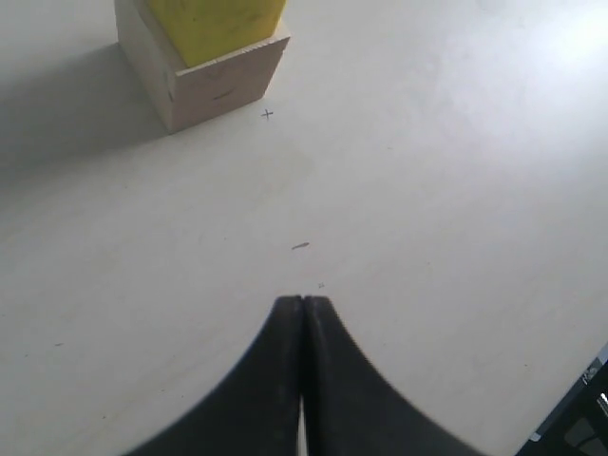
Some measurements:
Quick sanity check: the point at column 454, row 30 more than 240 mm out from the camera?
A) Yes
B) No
A
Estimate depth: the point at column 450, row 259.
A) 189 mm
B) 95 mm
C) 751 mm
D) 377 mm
D
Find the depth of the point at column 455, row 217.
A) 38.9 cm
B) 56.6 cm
A
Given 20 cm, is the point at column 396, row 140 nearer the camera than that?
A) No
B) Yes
A
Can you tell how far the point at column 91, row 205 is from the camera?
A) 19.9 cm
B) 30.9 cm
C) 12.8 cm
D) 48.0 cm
B
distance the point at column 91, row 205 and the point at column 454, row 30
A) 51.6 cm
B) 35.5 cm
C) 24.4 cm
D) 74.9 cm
B
